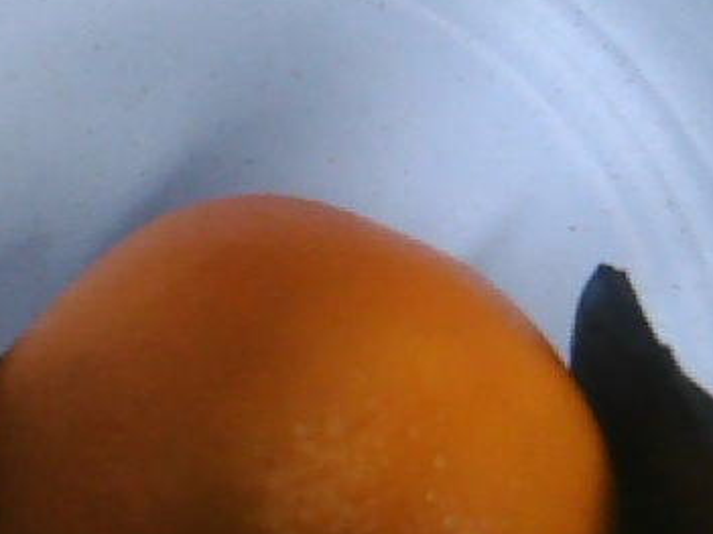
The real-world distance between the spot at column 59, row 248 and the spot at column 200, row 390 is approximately 8.4 cm.
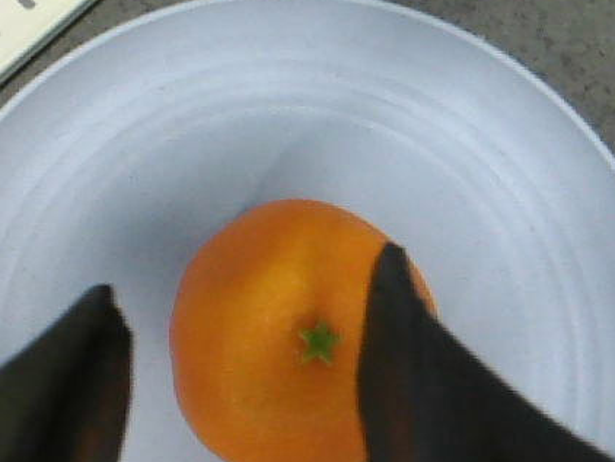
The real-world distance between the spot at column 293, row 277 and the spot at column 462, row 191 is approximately 9.0 cm.
